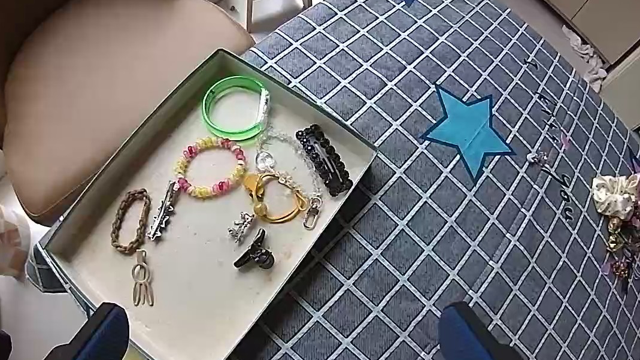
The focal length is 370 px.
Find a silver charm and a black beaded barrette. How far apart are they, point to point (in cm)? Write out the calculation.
Silver charm: at (164, 212), depth ≈ 35.6 cm
Black beaded barrette: at (320, 151), depth ≈ 38.6 cm
Gap in the image plane ≈ 17.1 cm
Depth gap = 38.6 - 35.6 = 3.0 cm
Straight-line distance = √(gap in the image plane² + depth gap²) = √(17.1² + 3.0²) = 17.4 cm
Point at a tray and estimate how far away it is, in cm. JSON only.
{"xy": [207, 302], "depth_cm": 34.2}
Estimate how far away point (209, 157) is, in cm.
38.2
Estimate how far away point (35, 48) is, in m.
0.579
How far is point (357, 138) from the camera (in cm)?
36.7
